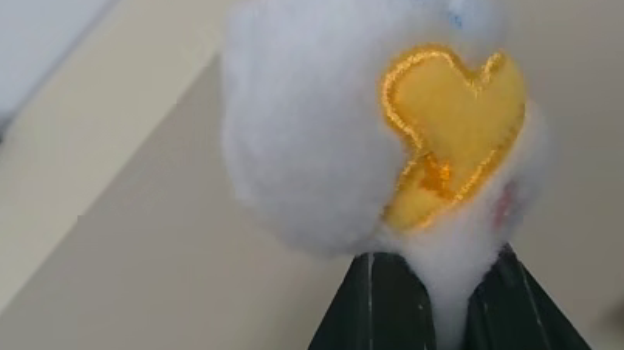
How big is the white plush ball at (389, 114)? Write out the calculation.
Real size ≈ 4.7 cm
Endpoints: (250, 0), (520, 222)
Apparent size = √((520 − 250)² + (222 − 0)²) = 350 px
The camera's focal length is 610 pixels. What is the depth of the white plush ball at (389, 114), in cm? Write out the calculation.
Distance = focal length × real size / apparent size = 610 × 4.7 / 350 = 8.2 cm
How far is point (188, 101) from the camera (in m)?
0.38
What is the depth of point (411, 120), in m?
0.08
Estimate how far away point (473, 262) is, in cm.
7.5
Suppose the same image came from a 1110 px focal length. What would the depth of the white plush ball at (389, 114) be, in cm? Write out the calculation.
Distance = focal length × real size / apparent size = 1110 × 4.7 / 350 = 14.9 cm
